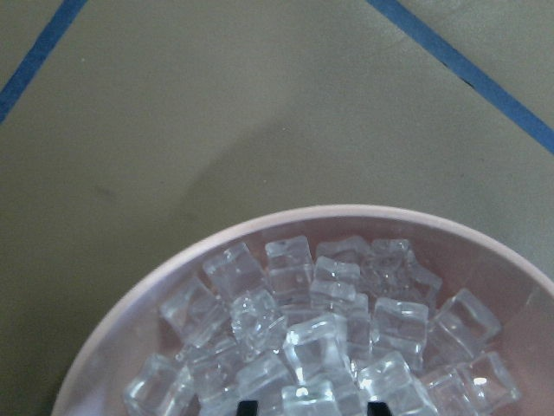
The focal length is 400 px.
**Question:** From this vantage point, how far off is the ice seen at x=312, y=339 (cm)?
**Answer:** roughly 16.8 cm

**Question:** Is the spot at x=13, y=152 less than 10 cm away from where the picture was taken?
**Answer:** no

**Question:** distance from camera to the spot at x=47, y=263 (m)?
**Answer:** roughly 0.222 m

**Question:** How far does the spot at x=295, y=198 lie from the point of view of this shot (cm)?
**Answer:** roughly 22.3 cm

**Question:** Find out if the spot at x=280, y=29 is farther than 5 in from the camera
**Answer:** yes

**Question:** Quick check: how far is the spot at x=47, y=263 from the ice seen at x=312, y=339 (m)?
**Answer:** roughly 0.154 m

